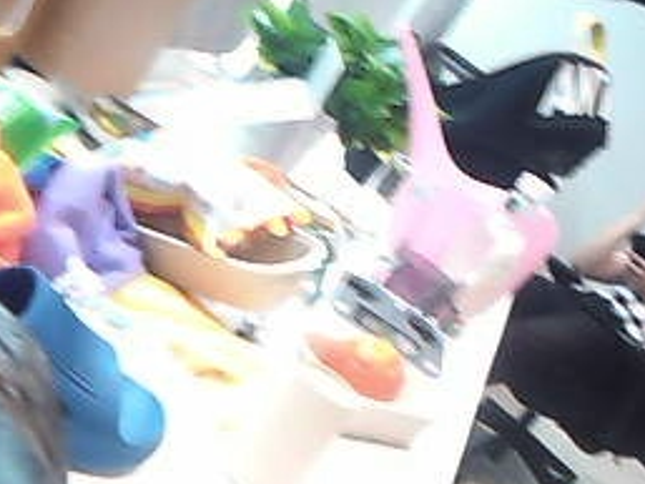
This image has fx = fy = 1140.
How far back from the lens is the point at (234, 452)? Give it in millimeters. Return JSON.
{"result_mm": 842}
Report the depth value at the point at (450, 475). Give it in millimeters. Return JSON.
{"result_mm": 1114}
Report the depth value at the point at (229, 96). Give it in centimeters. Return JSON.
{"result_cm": 145.1}
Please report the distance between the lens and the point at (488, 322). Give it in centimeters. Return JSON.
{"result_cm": 169.7}
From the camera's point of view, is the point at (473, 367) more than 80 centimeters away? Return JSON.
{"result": true}
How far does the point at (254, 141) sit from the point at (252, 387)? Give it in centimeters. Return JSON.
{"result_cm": 53.9}
